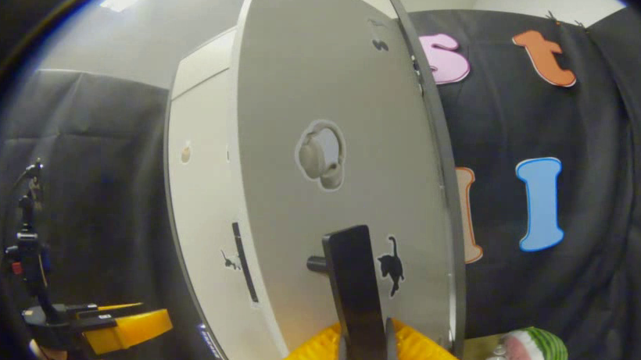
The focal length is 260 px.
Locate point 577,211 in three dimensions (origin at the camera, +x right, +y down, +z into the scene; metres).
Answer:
(0.634, 0.052, 0.377)

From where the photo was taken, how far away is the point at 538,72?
396 millimetres

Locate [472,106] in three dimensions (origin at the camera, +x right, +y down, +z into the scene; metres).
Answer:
(0.333, -0.208, 0.480)

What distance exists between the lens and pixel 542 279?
42.2 centimetres

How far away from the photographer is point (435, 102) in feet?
0.78

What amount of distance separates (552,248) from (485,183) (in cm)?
28.7

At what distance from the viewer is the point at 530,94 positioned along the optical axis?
16.38 inches

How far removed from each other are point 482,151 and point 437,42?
338mm

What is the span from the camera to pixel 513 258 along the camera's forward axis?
18.20 inches

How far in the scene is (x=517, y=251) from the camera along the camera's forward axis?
1.497 ft

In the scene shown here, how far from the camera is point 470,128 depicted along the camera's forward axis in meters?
0.48

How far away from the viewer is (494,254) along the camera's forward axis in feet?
1.58

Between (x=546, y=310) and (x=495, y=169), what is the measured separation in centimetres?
52.7

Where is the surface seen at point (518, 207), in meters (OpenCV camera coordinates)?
(0.460, 0.054, 0.453)

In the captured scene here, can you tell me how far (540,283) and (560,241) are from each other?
0.15m

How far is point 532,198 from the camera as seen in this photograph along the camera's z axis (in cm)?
43.5

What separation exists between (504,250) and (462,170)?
0.840ft

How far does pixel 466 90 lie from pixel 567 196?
0.39 m
